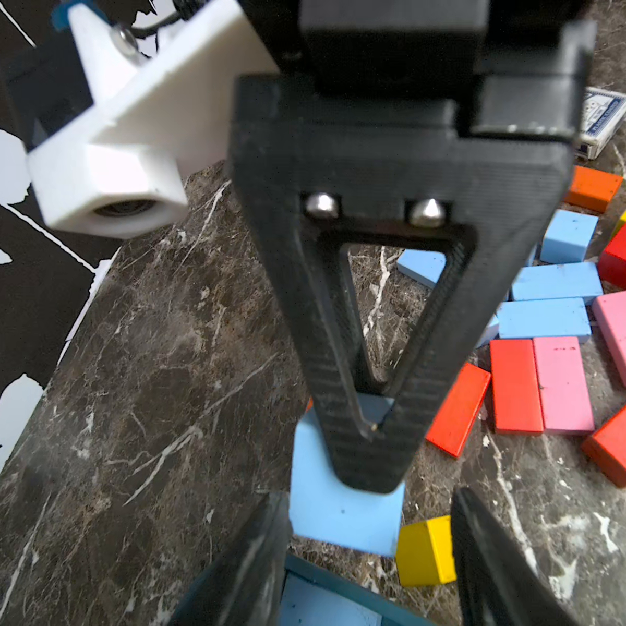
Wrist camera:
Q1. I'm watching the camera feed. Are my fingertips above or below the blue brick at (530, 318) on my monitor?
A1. The fingertips appear below the blue brick at (530, 318) in the image.

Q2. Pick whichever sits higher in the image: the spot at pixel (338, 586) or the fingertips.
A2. In the image, the fingertips appear higher than the spot at pixel (338, 586).

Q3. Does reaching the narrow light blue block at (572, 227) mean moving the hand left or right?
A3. My answer: right.

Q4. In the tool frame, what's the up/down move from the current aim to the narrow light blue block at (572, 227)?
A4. About 1.5 cm up.

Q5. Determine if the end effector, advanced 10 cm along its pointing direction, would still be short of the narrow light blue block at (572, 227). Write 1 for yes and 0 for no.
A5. 1

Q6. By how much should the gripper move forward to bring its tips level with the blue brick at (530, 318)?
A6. Looks like 16.5 cm.

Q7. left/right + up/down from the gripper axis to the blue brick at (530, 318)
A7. Shift 12.4 cm to the right and 3.9 cm down.

